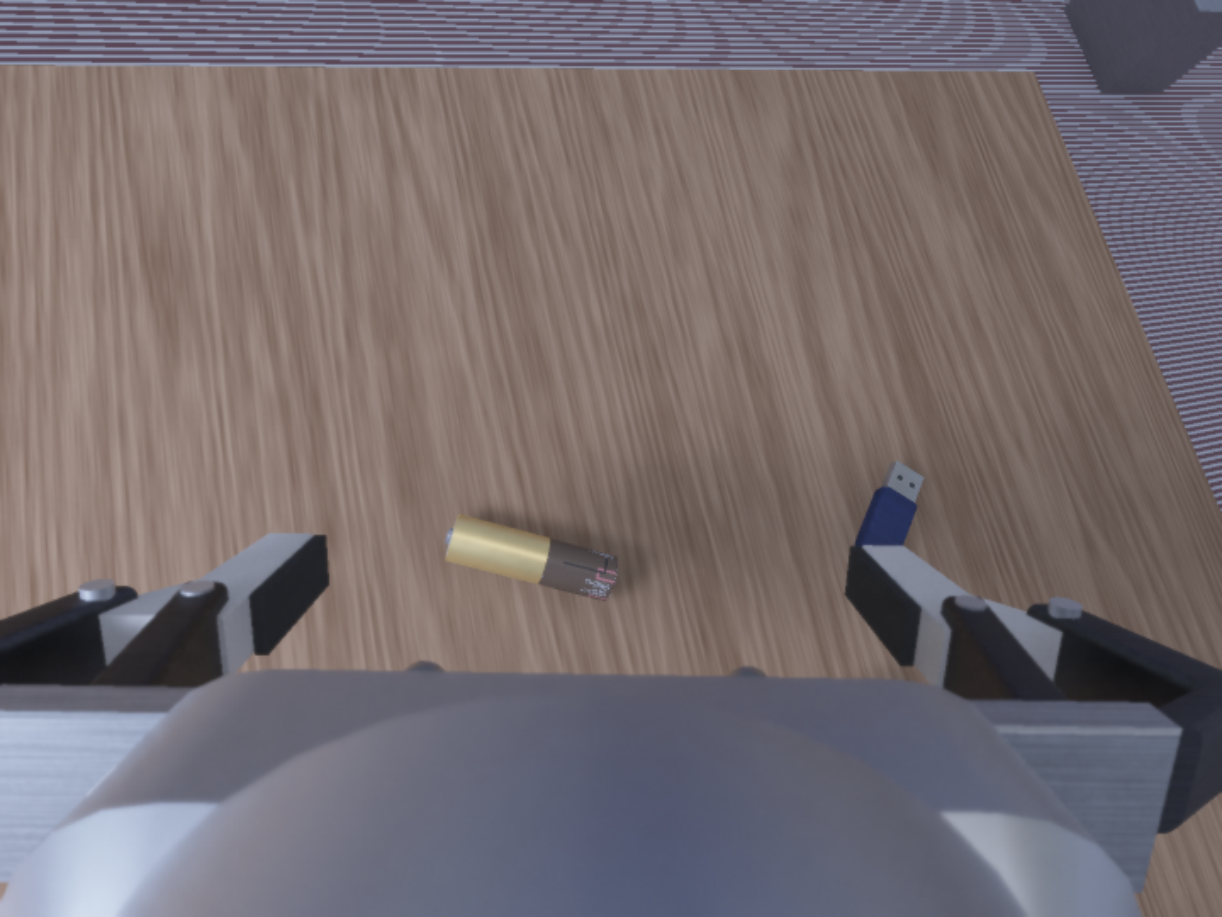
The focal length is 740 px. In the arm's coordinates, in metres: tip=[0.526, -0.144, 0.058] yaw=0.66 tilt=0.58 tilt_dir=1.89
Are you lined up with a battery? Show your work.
Battery: at (532, 557)
Going straight down, the gripper lands at: (529, 605)
Error right in the image ≈ -0.002 m
Error up in the image ≈ 0.013 m
Image right, in the arm's axes = (cos(yaw), sin(yaw)) = (cos(0.66), sin(0.66)) = (0.790, 0.613)
Image up, in the arm's axes = (-sin(yaw), cos(yaw)) = (-0.613, 0.790)
Move = error right × image right + error up × image up = -0.002 × (0.790, 0.613) + 0.013 × (-0.613, 0.790) = (-0.010, 0.009) m
Goal = tip + move = (0.526, -0.144) + (-0.010, 0.009) = (0.516, -0.135) m
Distance to move = √((-0.010)² + 0.009²) = 0.013 m
Lined up (within 0.02 m)? 0.013 < 0.02, so yes
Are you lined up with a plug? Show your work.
Plug: at (891, 508)
Going straight down, the gripper lands at: (529, 605)
Error right in the image ≈ 0.124 m
Error up in the image ≈ 0.039 m
Image right, in the arm's axes = (cos(yaw), sin(yaw)) = (cos(0.66), sin(0.66)) = (0.790, 0.613)
Image up, in the arm's axes = (-sin(yaw), cos(yaw)) = (-0.613, 0.790)
Move = error right × image right + error up × image up = 0.124 × (0.790, 0.613) + 0.039 × (-0.613, 0.790) = (0.074, 0.107) m
Goal = tip + move = (0.526, -0.144) + (0.074, 0.107) = (0.600, -0.037) m
Distance to move = √(0.074² + 0.107²) = 0.130 m
Lined up (within 0.02 m)? 0.130 ≥ 0.02, so no
